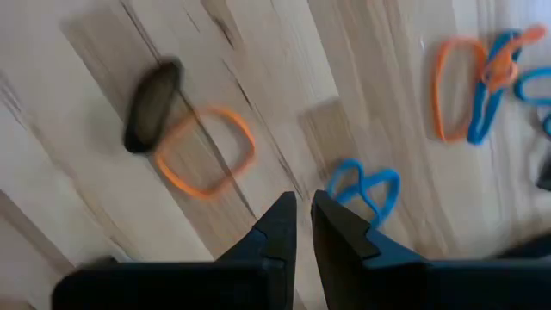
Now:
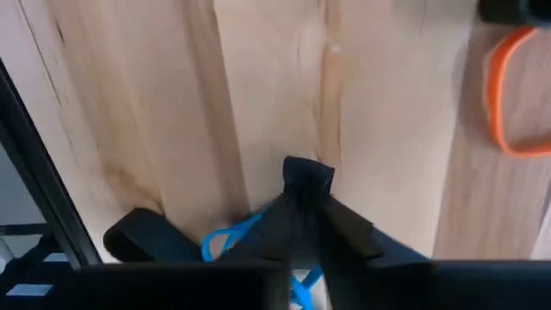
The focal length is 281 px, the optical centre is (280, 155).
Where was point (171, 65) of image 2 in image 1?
out of view
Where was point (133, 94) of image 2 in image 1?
out of view
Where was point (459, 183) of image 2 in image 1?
[194, 223]
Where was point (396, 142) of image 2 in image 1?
[144, 217]
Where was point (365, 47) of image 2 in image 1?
[93, 183]
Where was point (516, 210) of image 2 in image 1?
[235, 223]
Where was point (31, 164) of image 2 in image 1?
out of view
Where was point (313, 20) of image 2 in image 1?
[58, 181]
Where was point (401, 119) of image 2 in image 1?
[137, 206]
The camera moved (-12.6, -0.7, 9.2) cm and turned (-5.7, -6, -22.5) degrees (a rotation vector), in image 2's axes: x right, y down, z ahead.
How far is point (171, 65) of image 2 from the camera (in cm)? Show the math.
In image 1: out of view, so can't triangulate
Depth ≈ 10.7 cm
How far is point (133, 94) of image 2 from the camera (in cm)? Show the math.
In image 1: out of view, so can't triangulate
Depth ≈ 11.3 cm
